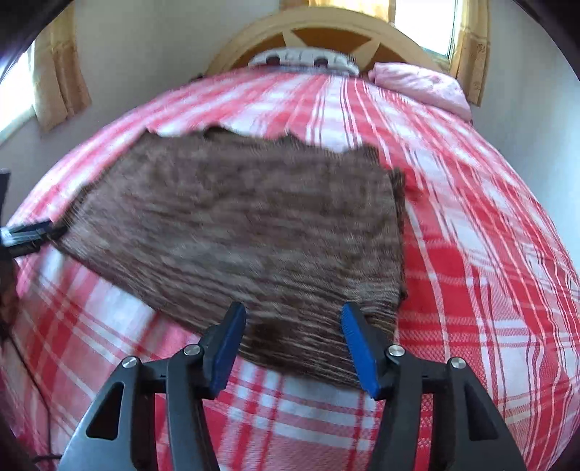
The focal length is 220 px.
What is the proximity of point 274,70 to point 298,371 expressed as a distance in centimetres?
138.1

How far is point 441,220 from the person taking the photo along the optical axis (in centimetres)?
20.0

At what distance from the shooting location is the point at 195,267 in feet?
0.503

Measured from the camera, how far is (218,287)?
5.62 inches

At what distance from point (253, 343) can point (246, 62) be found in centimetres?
179.4

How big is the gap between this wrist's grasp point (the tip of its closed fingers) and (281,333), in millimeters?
17

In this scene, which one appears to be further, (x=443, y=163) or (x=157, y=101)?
(x=157, y=101)

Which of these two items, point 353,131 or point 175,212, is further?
point 353,131

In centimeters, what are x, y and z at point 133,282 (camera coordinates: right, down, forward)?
(-12.8, 2.7, 14.3)

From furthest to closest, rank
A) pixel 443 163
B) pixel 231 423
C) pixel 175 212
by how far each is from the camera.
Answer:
pixel 443 163
pixel 175 212
pixel 231 423

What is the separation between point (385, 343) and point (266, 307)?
0.075 m

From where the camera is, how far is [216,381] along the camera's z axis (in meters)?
0.063

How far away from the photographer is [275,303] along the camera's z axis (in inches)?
5.22

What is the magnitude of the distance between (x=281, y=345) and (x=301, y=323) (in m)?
0.017

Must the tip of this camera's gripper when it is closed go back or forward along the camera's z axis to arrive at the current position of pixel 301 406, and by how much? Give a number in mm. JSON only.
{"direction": "back", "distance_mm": 31}

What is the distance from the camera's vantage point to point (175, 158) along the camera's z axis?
9.93 inches

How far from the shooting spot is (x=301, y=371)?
0.109 metres

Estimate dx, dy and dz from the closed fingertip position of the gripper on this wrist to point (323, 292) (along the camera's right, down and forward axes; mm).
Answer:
(17, -10, 4)

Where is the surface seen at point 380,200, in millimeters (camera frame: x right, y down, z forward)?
(81, -45, 192)

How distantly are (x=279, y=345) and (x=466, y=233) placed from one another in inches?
9.04

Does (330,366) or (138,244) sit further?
(138,244)

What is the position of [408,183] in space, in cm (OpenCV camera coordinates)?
(14.4, -8.2, 24.3)

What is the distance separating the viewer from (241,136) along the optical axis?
30.0cm

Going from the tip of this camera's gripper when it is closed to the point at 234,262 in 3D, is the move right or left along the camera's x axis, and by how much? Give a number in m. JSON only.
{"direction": "left", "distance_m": 0.043}

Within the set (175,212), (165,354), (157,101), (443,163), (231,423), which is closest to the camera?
(231,423)

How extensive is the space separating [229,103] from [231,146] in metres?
0.311

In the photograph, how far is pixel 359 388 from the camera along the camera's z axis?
103mm
